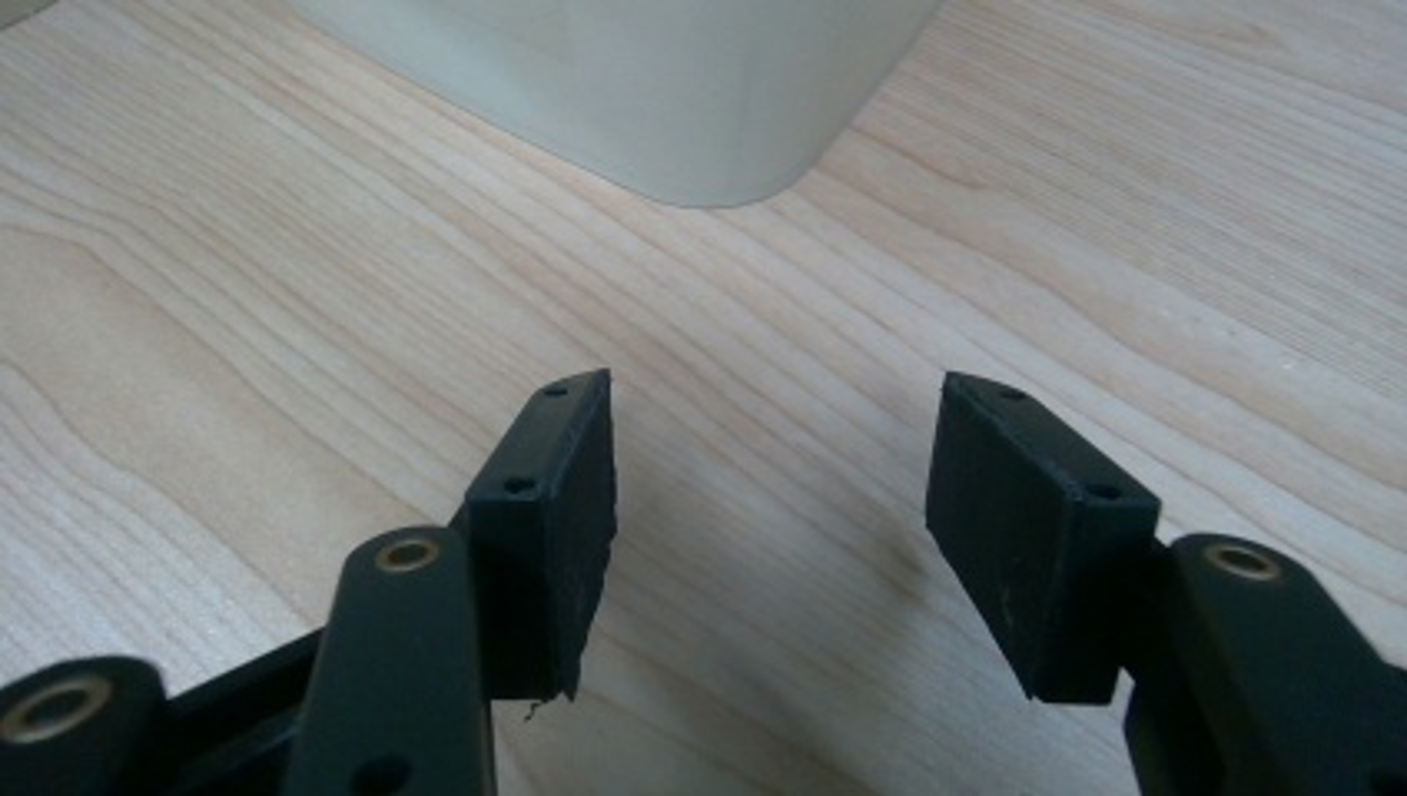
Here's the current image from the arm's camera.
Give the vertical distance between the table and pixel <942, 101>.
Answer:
approx. 0.0 inches
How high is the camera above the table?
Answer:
approx. 4.3 inches
